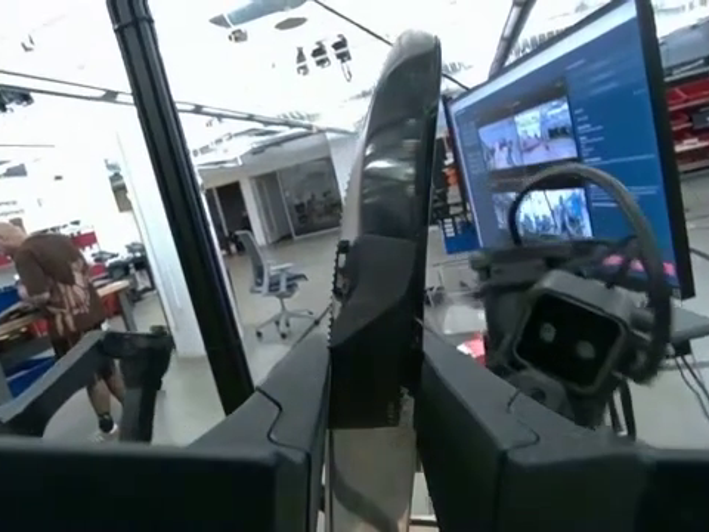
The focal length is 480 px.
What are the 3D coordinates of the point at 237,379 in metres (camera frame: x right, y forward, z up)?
(-0.144, 0.576, -0.138)

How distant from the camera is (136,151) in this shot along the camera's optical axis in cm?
401.9

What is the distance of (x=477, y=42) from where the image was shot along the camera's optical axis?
435.1cm

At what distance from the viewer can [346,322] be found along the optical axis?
0.093 metres

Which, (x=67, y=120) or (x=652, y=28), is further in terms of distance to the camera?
(x=67, y=120)

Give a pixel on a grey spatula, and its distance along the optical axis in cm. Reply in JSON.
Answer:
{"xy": [381, 220], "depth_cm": 9.3}

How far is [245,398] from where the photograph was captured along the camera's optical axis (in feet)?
1.910

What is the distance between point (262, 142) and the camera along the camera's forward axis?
17.628 ft

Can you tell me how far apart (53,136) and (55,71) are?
1.576m

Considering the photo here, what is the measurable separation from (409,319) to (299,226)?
5.577m

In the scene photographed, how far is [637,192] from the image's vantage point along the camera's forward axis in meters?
0.732

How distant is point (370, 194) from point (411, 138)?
13mm

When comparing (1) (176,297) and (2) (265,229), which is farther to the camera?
(2) (265,229)

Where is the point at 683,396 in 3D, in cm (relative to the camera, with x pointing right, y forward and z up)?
(161.9, 244.1, -64.6)

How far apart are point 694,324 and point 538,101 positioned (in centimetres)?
49.6

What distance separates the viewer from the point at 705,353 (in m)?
2.776

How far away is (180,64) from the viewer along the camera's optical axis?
13.142 ft
